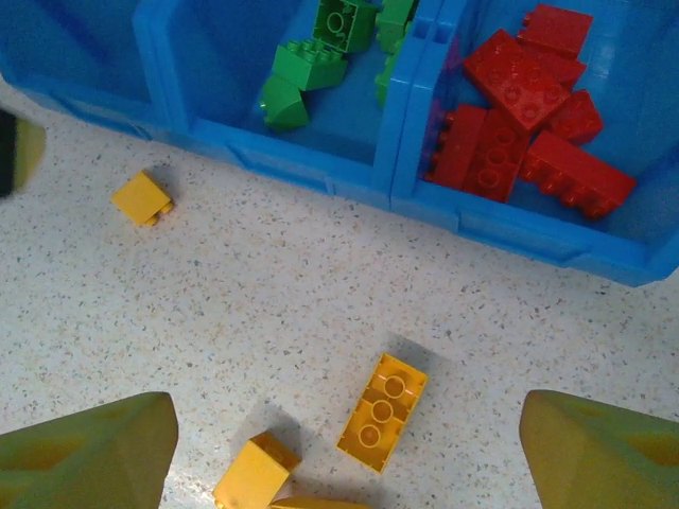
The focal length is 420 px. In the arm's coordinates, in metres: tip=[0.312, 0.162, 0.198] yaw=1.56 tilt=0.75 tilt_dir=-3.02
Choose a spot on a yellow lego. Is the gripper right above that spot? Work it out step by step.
Yellow lego: at (376, 424)
Spot straight below the gripper: (380, 391)
Error right in the image ≈ -0.003 m
Error up in the image ≈ -0.019 m
Image right, in the arm's axes = (cos(yaw), sin(yaw)) = (cos(1.56), sin(1.56)) = (0.011, 1.000)
Image up, in the arm's axes = (-sin(yaw), cos(yaw)) = (-1.000, 0.011)
Move = error right · image right + error up · image up = -0.003 · (0.011, 1.000) + (-0.019) · (-1.000, 0.011) = (0.019, -0.003) m
Target = tip + move = (0.312, 0.162) + (0.019, -0.003) = (0.331, 0.159) m
Distance to move = √(0.019² + (-0.003)²) = 0.019 m
Lined up (within 0.02 m)? 0.019 < 0.02, so yes
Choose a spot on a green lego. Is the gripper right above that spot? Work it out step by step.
Green lego: at (345, 21)
Spot straight below the gripper: (380, 391)
Error right in the image ≈ -0.015 m
Error up in the image ≈ 0.258 m
Image right, in the arm's axes = (cos(yaw), sin(yaw)) = (cos(1.56), sin(1.56)) = (0.011, 1.000)
Image up, in the arm's axes = (-sin(yaw), cos(yaw)) = (-1.000, 0.011)
Move = error right · image right + error up · image up = -0.015 · (0.011, 1.000) + 0.258 · (-1.000, 0.011) = (-0.258, -0.012) m
Target = tip + move = (0.312, 0.162) + (-0.258, -0.012) = (0.054, 0.150) m
Distance to move = √((-0.258)² + (-0.012)²) = 0.258 m
Lined up (within 0.02 m)? 0.258 ≥ 0.02, so no
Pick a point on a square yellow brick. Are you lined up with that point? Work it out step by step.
Square yellow brick: at (262, 467)
Spot straight below the gripper: (380, 391)
Error right in the image ≈ -0.069 m
Error up in the image ≈ -0.041 m
Image right, in the arm's axes = (cos(yaw), sin(yaw)) = (cos(1.56), sin(1.56)) = (0.011, 1.000)
Image up, in the arm's axes = (-sin(yaw), cos(yaw)) = (-1.000, 0.011)
Move = error right · image right + error up · image up = -0.069 · (0.011, 1.000) + (-0.041) · (-1.000, 0.011) = (0.040, -0.069) m
Target = tip + move = (0.312, 0.162) + (0.040, -0.069) = (0.352, 0.093) m
Distance to move = √(0.040² + (-0.069)²) = 0.080 m
Lined up (within 0.02 m)? 0.080 ≥ 0.02, so no
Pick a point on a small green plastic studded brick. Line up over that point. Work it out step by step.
Small green plastic studded brick: at (281, 103)
Spot straight below the gripper: (380, 391)
Error right in the image ≈ -0.064 m
Error up in the image ≈ 0.203 m
Image right, in the arm's axes = (cos(yaw), sin(yaw)) = (cos(1.56), sin(1.56)) = (0.011, 1.000)
Image up, in the arm's axes = (-sin(yaw), cos(yaw)) = (-1.000, 0.011)
Move = error right · image right + error up · image up = -0.064 · (0.011, 1.000) + 0.203 · (-1.000, 0.011) = (-0.204, -0.062) m
Target = tip + move = (0.312, 0.162) + (-0.204, -0.062) = (0.108, 0.100) m
Distance to move = √((-0.204)² + (-0.062)²) = 0.213 m
Lined up to begin with (within 0.02 m)? 0.213 ≥ 0.02, so no
